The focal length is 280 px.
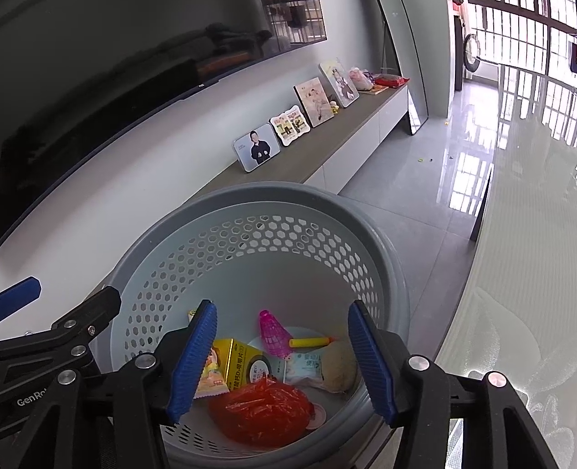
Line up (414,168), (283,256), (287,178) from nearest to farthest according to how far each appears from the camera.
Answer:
(283,256) → (287,178) → (414,168)

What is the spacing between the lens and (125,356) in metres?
0.209

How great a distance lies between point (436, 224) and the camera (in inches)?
44.53

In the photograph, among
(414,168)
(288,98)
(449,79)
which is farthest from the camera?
(449,79)

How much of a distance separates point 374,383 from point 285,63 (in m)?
1.210

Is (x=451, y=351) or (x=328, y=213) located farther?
(x=328, y=213)

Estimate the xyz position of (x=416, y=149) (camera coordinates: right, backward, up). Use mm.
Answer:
(799, -1566, 531)

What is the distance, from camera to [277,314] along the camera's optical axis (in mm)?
402

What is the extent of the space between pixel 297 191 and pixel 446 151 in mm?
1672

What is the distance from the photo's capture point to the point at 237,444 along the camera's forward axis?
0.686 feet

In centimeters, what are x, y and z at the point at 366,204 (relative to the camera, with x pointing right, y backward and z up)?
(36.9, -129.0, 14.3)

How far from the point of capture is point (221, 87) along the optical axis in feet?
2.754

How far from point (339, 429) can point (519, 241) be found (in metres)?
0.176

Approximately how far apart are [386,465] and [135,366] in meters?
0.114

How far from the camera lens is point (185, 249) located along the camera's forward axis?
30.5 cm

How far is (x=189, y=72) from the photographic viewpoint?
0.653 meters

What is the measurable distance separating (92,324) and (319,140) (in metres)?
1.030

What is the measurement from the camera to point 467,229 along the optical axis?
1080mm

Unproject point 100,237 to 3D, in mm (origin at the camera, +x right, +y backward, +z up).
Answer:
(-542, -678, -6)

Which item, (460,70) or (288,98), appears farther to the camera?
(460,70)

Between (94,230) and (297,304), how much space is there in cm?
63.6

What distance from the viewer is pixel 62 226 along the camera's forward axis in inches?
22.52

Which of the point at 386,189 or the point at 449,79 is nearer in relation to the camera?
the point at 386,189
